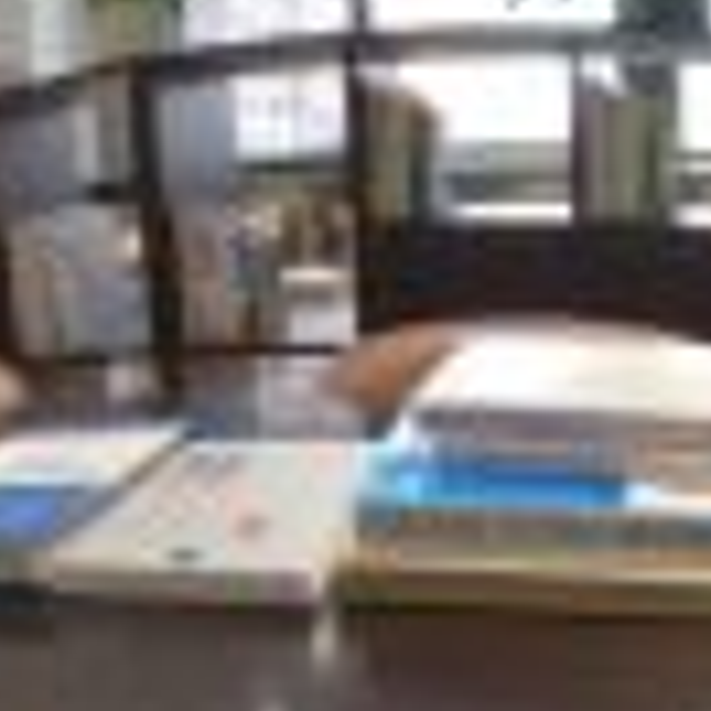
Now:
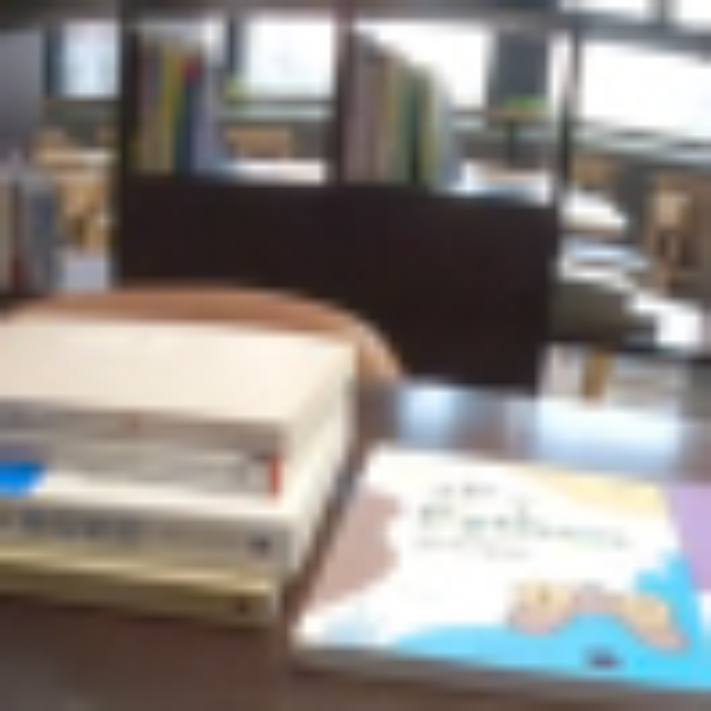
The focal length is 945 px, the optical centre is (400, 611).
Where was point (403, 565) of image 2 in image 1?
out of view
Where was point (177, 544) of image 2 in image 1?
out of view
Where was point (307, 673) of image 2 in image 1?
out of view
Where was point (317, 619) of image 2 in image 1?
out of view
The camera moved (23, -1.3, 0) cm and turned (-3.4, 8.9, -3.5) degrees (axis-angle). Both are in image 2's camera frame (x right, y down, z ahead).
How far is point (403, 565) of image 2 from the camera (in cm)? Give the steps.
In image 1: out of view, so can't triangulate
Depth ≈ 49.7 cm
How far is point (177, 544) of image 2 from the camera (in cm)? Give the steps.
In image 1: out of view, so can't triangulate
Depth ≈ 45.1 cm
